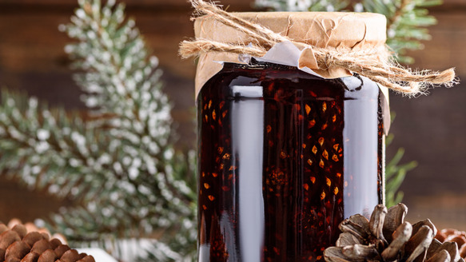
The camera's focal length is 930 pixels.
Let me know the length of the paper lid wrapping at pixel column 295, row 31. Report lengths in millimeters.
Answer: ~77 mm
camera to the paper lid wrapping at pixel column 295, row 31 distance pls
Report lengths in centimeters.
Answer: ~37.9 cm
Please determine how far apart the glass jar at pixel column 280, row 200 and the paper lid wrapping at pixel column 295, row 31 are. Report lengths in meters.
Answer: ~0.069 m
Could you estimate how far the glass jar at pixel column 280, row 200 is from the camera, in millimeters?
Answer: ~383 mm
